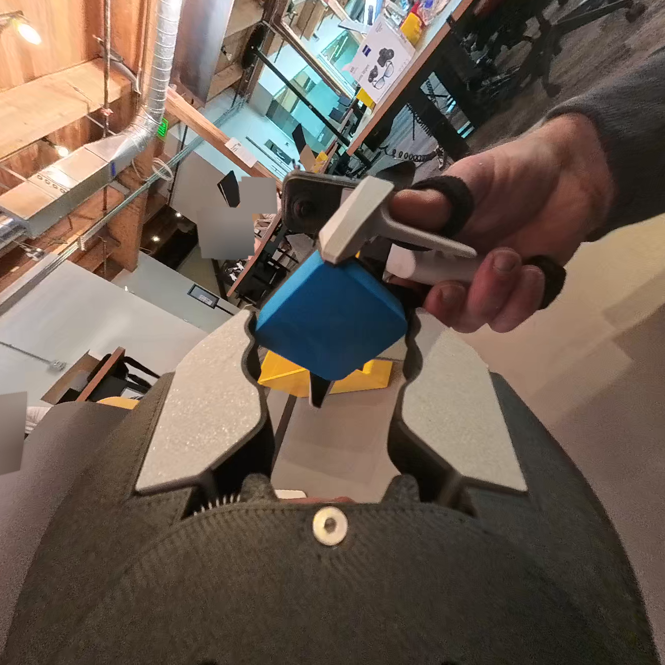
Input: What is the Euclidean distance between point [339, 618] and point [391, 171] (centimetres)? Roughly is fine. Spell it out.
Output: Sixteen centimetres
Input: Point [536, 285] or point [23, 663]: which one is nearer the camera?
Output: Point [23, 663]
Input: Let me check the distance from point [536, 285] to point [561, 1]. Answer in centimetres. Roughly is fine. Spell it out.
Output: Three hundred forty-nine centimetres
Input: Find the distance between point [561, 1] and the camera. Answer in centimetres. Roughly is fine. Spell it out.
Output: Two hundred seven centimetres
Input: how far apart point [212, 372] and point [23, 663]
Answer in centimetres. Roughly is fine. Spell it out.
Output: Six centimetres
